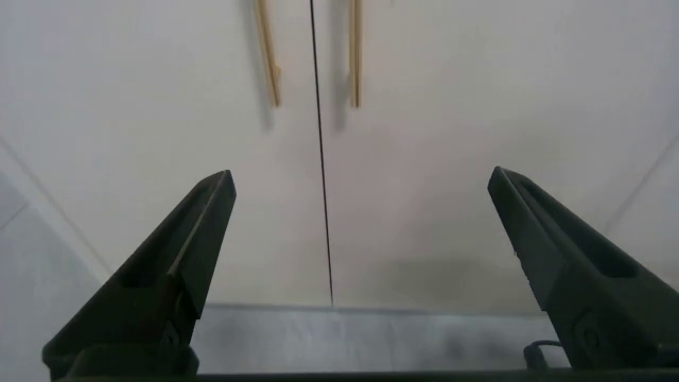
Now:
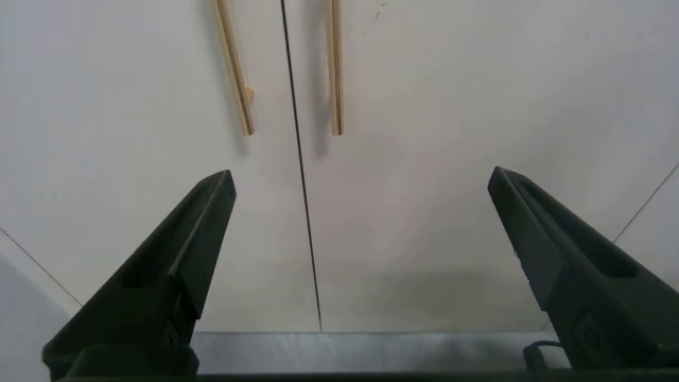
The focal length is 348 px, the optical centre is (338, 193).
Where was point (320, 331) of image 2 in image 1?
[332, 306]
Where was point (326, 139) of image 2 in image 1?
[344, 114]
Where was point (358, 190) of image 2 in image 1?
[371, 165]
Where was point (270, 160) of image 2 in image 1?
[292, 134]
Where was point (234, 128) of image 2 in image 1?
[263, 103]
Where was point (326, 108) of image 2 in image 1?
[344, 86]
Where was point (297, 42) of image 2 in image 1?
[322, 25]
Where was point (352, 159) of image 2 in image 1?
[367, 135]
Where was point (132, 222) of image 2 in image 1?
[165, 190]
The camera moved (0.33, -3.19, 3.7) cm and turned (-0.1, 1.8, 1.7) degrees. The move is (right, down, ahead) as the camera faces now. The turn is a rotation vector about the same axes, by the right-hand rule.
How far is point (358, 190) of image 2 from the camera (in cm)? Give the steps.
In image 1: (371, 165)
Lens distortion: small
Corrected for the turn = (371, 165) rotated by (0.1, -1.8, -1.7) degrees = (359, 164)
Parallax in y = 164 - 190 = -26 px
Pixels from centre = 164 - 193 = -29 px
Depth = (focal length · move down - pixels from centre · move ahead) / parallax = (348 · (-3.19) - (-29) · 3.7) / (-26) = (-1110.12 - (-107.3)) / (-26) = -1002.82 / (-26) = 38.6 cm
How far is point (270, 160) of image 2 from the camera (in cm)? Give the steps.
In image 1: (292, 134)
Lens distortion: small
Corrected for the turn = (292, 134) rotated by (0.1, -1.8, -1.7) degrees = (279, 135)
Parallax in y = 135 - 160 = -25 px
Pixels from centre = 135 - 193 = -58 px
Depth = (focal length · move down - pixels from centre · move ahead) / parallax = (348 · (-3.19) - (-58) · 3.7) / (-25) = (-1110.12 - (-214.6)) / (-25) = -895.52 / (-25) = 35.8 cm
